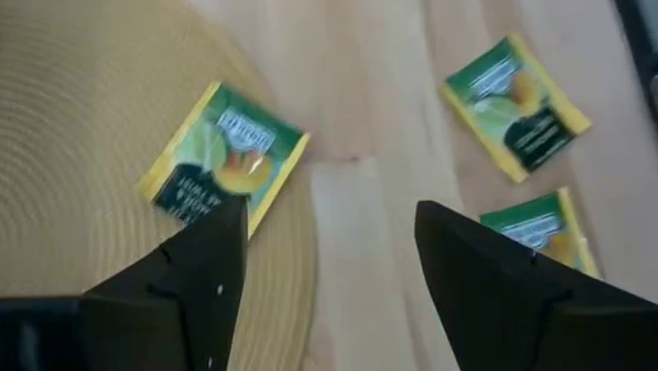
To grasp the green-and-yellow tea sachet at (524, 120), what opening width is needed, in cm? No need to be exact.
7

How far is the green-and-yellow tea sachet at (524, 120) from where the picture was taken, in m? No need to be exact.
0.25

